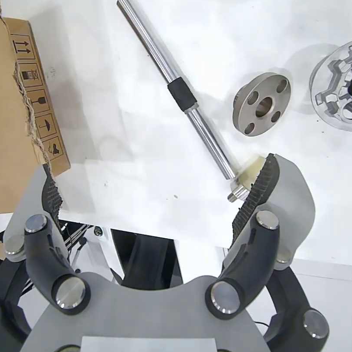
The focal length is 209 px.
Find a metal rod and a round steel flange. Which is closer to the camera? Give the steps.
Metal rod: pixel (176, 91), depth ≈ 22.3 cm
Round steel flange: pixel (261, 104), depth ≈ 17.7 cm
Depths: 17.7 < 22.3
Answer: round steel flange
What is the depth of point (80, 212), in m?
0.42
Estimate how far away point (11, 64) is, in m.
0.18
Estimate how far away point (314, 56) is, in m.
0.17
